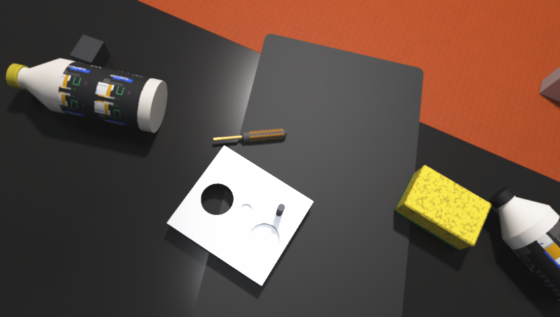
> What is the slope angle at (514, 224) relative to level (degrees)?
66 degrees.
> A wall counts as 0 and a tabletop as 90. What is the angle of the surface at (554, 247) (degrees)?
62 degrees.
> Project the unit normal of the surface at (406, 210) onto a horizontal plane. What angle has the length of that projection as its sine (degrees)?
89 degrees.
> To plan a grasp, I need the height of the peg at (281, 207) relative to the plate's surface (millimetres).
29 mm.
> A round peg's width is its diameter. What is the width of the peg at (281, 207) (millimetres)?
9 mm.
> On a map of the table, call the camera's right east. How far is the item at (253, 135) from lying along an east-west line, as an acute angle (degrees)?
8 degrees.
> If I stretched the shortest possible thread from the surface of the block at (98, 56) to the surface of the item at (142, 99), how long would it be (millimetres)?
8 mm.
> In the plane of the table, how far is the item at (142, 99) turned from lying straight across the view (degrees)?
11 degrees.
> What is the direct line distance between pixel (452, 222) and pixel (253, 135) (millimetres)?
273 mm.
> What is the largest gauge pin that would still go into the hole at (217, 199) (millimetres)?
41 mm.
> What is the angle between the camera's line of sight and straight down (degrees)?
21 degrees.
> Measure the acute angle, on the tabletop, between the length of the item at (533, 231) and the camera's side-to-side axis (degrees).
51 degrees.
